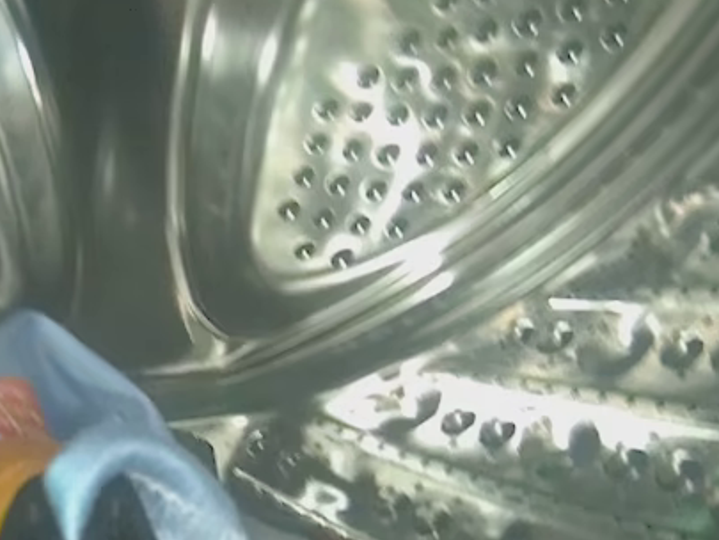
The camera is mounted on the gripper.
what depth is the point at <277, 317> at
0.403 metres.
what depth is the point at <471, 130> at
0.391 metres.
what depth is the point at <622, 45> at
0.386 metres.
